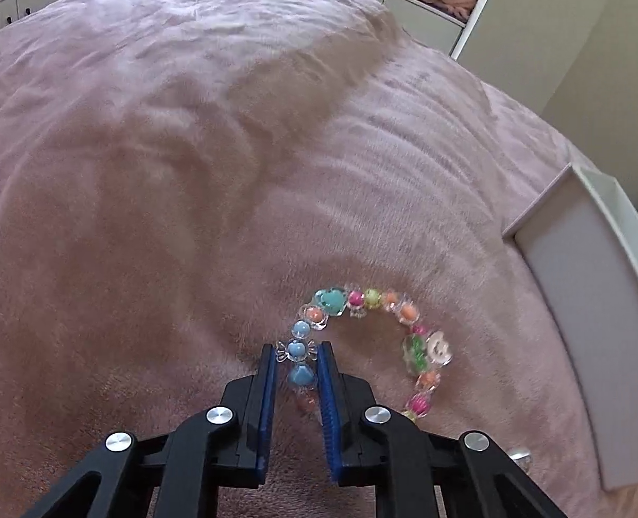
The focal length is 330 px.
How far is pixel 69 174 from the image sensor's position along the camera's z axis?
0.12 meters

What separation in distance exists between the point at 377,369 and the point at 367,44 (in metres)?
0.39

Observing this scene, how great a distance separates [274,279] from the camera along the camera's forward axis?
0.15 m

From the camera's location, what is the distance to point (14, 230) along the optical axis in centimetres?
9.5

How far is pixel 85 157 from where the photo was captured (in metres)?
0.12

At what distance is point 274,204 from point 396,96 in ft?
0.69

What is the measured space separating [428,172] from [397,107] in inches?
3.68

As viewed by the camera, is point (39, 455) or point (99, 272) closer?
point (39, 455)

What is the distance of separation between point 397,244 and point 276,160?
0.283 feet

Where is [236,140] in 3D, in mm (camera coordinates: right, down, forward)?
(-46, -68, 172)

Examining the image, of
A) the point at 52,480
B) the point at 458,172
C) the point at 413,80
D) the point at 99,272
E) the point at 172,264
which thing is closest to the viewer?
the point at 52,480

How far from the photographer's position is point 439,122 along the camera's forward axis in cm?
28.8

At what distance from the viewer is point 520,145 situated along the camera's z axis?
0.40 metres

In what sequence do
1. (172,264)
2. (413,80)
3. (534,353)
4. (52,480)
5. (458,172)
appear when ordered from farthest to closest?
(413,80) > (458,172) > (534,353) > (172,264) > (52,480)

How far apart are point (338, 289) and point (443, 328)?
2.46 inches

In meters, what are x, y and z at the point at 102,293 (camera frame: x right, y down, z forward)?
(-0.086, 0.013, 0.109)

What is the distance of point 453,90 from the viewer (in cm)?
38.5

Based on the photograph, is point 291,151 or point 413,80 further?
point 413,80

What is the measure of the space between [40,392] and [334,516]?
0.410 ft

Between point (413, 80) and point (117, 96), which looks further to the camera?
point (413, 80)

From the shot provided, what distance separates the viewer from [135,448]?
0.06 m

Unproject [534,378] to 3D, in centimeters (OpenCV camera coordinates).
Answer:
(15.2, 8.0, 18.0)

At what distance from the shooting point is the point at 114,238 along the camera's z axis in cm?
11.9
